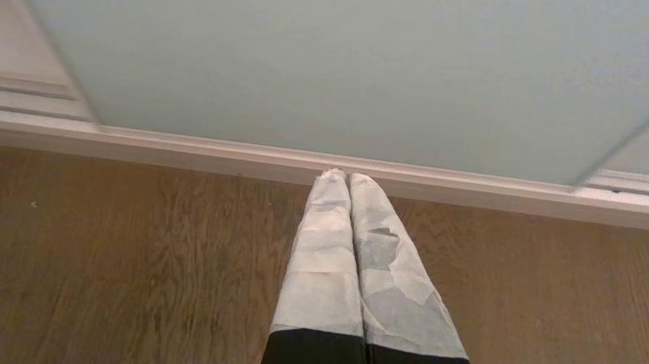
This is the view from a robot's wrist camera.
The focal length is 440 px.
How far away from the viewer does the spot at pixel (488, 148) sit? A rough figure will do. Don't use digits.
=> Sixty-six centimetres.
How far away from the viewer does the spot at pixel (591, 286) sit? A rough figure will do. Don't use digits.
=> Seventy-four centimetres.
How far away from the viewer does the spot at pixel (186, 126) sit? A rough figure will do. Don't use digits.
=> Seventy centimetres.
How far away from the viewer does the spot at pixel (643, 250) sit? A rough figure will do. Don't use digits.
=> Seventy-nine centimetres.
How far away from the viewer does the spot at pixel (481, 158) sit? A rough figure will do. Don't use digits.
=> Sixty-nine centimetres.
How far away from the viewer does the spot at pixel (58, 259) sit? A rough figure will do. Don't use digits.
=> Sixty-seven centimetres.
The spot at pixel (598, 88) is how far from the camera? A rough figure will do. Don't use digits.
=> Fifty-five centimetres.
